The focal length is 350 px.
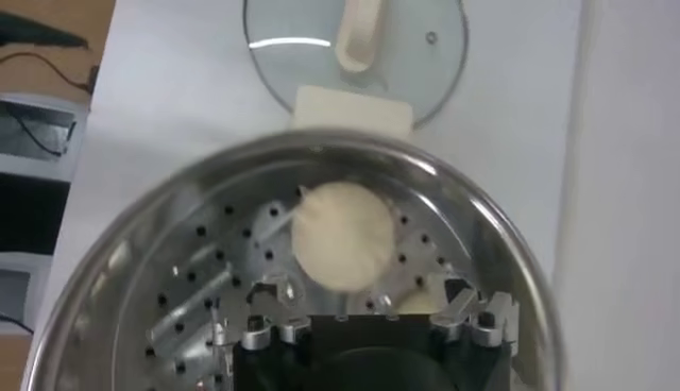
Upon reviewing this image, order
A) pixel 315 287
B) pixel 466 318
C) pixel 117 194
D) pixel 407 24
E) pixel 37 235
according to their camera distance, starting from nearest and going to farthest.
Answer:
pixel 466 318 → pixel 315 287 → pixel 117 194 → pixel 407 24 → pixel 37 235

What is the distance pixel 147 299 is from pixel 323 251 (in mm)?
128

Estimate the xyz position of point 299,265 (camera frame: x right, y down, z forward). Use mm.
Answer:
(-34, 49, 265)

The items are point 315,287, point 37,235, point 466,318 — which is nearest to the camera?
point 466,318

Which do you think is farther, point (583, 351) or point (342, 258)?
point (583, 351)

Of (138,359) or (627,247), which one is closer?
(138,359)

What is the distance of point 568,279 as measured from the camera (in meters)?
0.433

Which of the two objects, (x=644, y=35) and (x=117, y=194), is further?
(x=644, y=35)

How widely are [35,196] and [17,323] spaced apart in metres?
0.302

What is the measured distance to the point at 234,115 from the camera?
415mm

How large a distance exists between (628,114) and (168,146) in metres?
0.572

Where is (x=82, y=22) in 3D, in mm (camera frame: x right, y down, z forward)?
(-792, -535, 1058)

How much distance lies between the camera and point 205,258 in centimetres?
25.4

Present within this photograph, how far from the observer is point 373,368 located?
0.129 metres

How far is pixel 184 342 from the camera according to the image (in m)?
0.248

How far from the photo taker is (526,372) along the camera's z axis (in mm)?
207

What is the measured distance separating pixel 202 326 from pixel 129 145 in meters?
0.258

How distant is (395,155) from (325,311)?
13.4 centimetres

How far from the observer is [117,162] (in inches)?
15.65

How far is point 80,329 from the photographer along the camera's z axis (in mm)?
189

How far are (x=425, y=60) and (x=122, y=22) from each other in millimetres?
365

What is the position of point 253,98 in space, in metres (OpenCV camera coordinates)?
(-0.108, -0.121, 0.420)

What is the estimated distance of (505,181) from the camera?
1.426 feet
